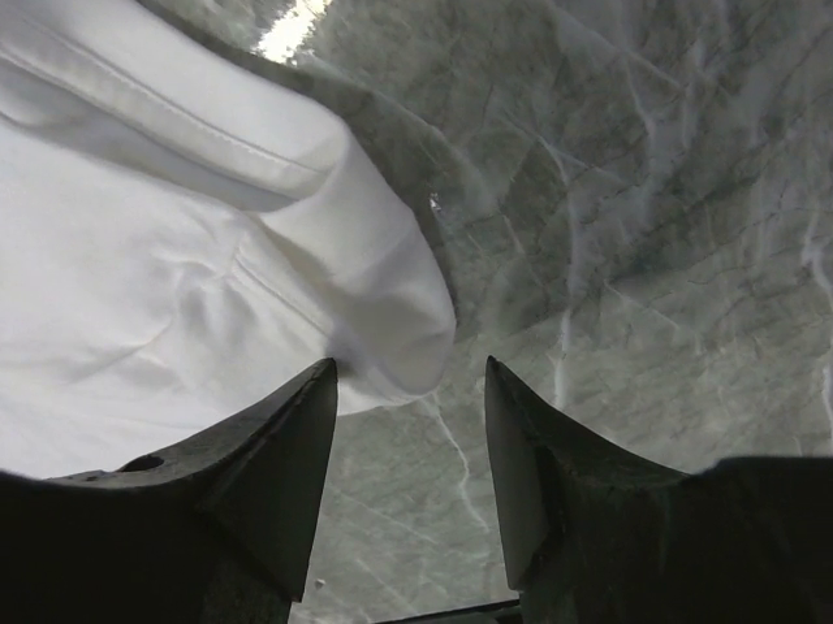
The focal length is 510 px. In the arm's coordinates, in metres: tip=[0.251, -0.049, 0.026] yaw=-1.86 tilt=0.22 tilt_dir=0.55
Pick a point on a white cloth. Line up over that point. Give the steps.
White cloth: at (206, 239)
Going straight down, the gripper lands at: (410, 364)
Gap right in the image ~ -0.053 m
Gap up in the image ~ 0.038 m
Image right, in the arm's axes = (cos(yaw), sin(yaw)) = (cos(-1.86), sin(-1.86)) = (-0.285, -0.958)
Image up, in the arm's axes = (-sin(yaw), cos(yaw)) = (0.958, -0.285)
Move = gap right * image right + gap up * image up = -0.053 * (-0.285, -0.958) + 0.038 * (0.958, -0.285) = (0.052, 0.040) m
Goal = tip + move = (0.251, -0.049) + (0.052, 0.040) = (0.303, -0.009) m
Length of the move = sqrt(0.052**2 + 0.040**2) = 0.066 m
Lined up before moving (within 0.02 m)? 0.066 >= 0.02, so no
